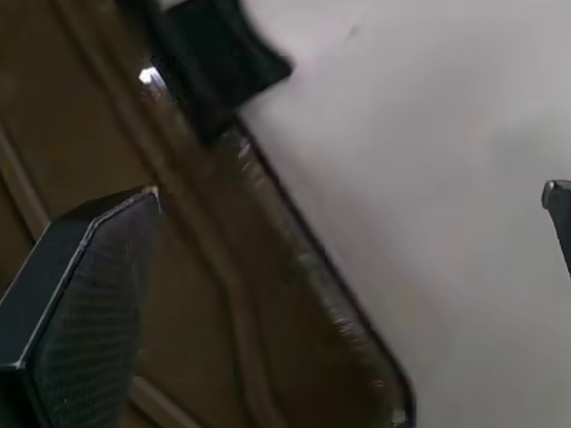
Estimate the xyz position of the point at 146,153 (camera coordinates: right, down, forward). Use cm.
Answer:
(-3.5, -1.5, 14.1)

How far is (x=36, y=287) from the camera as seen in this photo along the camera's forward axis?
65 mm

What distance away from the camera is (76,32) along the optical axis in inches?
5.78

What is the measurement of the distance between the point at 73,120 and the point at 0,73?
2.5 cm

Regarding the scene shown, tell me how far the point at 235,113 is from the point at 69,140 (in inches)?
1.69

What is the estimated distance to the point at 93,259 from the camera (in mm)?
73

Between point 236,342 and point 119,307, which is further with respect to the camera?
point 236,342

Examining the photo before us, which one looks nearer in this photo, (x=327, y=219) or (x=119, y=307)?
(x=119, y=307)

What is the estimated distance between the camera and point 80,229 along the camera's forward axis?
2.90 inches

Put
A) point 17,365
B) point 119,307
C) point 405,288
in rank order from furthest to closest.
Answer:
point 405,288 > point 119,307 > point 17,365

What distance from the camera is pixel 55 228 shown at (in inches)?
2.94

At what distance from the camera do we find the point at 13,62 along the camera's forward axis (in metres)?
0.145

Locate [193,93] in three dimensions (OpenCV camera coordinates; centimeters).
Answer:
(-2.3, -3.1, 14.2)

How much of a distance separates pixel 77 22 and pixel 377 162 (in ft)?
0.288

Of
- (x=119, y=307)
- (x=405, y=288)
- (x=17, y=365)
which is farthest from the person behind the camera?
(x=405, y=288)

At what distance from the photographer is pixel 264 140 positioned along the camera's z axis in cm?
13.9

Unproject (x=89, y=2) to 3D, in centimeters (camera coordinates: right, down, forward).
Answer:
(-5.3, -5.7, 14.8)

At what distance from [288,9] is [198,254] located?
6.8cm

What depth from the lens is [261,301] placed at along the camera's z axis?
0.437 feet

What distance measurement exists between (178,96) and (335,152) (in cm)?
4.3

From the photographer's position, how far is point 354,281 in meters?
0.132

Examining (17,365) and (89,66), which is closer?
(17,365)
